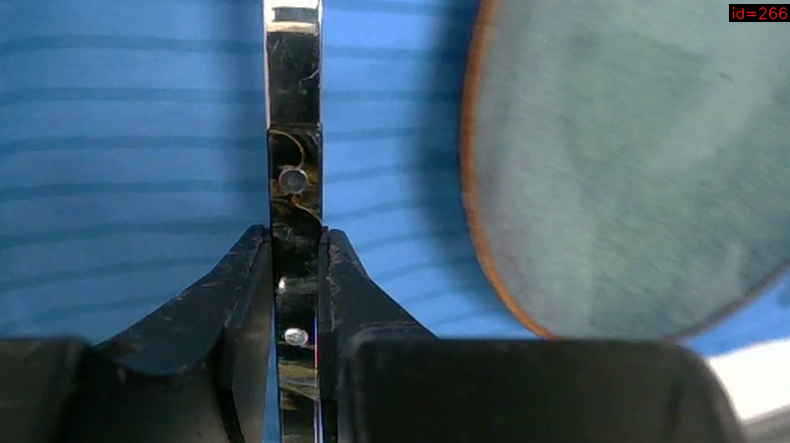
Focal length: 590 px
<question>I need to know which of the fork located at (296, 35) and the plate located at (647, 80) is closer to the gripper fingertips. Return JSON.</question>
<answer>{"estimate": "fork"}</answer>
